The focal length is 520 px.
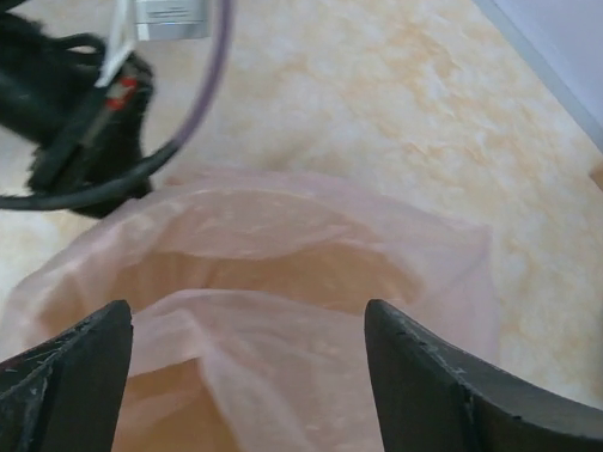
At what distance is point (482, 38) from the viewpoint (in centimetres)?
59.3

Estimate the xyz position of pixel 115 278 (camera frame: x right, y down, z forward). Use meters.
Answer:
(-0.097, 0.027, 0.261)

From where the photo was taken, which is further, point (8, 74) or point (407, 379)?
point (8, 74)

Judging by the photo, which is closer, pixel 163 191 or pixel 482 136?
pixel 163 191

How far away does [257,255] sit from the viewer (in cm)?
28.5

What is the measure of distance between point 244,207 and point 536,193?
1.362 ft

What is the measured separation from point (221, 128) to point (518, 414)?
1.578 feet

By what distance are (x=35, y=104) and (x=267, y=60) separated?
31.1 centimetres

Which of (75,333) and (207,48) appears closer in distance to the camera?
(75,333)

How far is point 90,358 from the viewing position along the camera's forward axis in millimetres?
107

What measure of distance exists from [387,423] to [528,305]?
1.571 feet

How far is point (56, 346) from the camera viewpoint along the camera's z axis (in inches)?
4.00

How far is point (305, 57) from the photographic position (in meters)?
0.552

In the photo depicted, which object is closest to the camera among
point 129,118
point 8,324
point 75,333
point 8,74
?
point 75,333

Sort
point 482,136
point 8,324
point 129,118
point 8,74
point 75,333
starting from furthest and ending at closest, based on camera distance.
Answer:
1. point 482,136
2. point 129,118
3. point 8,74
4. point 8,324
5. point 75,333

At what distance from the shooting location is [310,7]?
1.844 ft

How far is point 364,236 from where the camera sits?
0.280 m

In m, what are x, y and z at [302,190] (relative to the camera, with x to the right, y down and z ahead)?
(0.000, -0.019, 0.275)

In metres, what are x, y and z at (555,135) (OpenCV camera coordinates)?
(0.278, -0.099, 0.590)

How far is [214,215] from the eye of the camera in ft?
0.887

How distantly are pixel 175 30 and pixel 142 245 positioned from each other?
0.379 ft

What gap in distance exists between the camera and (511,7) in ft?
1.975

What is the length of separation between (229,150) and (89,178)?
0.223m
